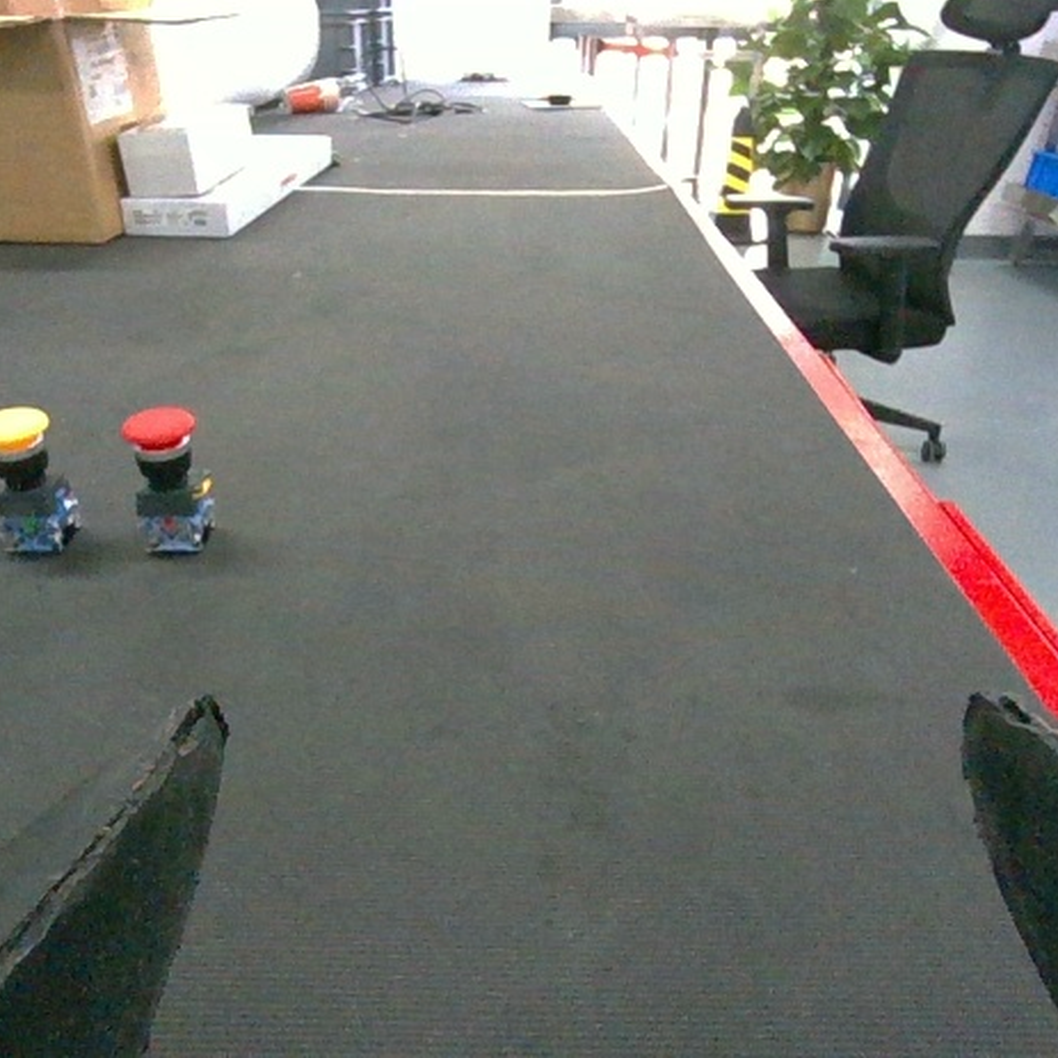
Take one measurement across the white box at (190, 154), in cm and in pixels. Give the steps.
Actual span: about 9.7 cm
Opposite edges: (181, 115), (199, 193)
Apparent span = sqrt((199 - 181)^2 + (193 - 115)^2) = 80 px
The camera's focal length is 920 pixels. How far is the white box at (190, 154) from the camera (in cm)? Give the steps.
Depth = focal length * actual span / apparent span = 920 * 9.7 / 80 = 111.5 cm
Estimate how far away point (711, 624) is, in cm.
47.8
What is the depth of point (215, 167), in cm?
118.9
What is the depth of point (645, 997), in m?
0.304
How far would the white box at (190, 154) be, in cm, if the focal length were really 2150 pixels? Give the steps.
Depth = focal length * actual span / apparent span = 2150 * 9.7 / 80 = 260.7 cm
